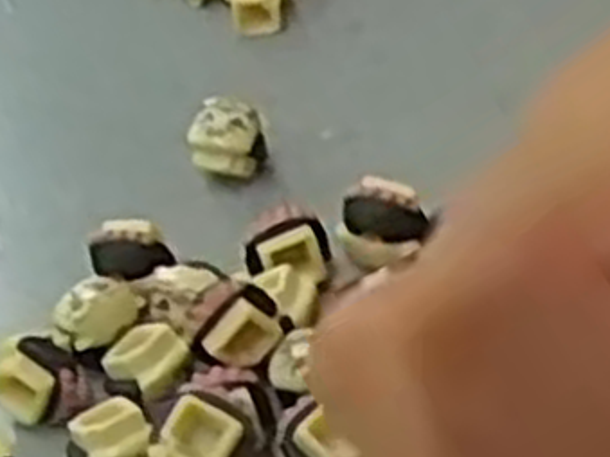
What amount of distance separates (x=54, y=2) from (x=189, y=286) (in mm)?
125

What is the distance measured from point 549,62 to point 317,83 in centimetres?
5.1

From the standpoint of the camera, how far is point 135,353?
25.1 cm

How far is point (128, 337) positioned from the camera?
0.838 feet

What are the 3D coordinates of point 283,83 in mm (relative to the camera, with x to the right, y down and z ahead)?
(-5, -32, 324)

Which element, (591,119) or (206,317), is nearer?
(591,119)

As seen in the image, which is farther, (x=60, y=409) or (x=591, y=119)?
(x=60, y=409)

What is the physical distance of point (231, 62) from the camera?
13.14 inches

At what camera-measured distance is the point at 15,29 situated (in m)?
0.353

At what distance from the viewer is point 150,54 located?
34.1 centimetres

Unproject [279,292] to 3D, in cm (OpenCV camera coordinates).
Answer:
(-0.5, 1.1, 25.7)

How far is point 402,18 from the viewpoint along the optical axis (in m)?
0.335

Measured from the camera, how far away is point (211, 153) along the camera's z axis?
0.958 ft

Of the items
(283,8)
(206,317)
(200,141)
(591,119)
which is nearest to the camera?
(591,119)

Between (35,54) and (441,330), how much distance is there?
0.253 metres

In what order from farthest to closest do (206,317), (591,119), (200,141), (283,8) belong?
1. (283,8)
2. (200,141)
3. (206,317)
4. (591,119)

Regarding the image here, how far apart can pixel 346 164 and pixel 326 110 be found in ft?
0.043

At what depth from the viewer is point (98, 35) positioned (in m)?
0.348

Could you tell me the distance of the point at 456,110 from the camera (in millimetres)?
316

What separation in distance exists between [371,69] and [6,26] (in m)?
0.095

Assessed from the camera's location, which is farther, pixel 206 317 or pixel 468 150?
pixel 468 150

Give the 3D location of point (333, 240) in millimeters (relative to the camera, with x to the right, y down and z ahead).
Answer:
(5, 2, 276)

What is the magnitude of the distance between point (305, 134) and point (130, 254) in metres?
0.058
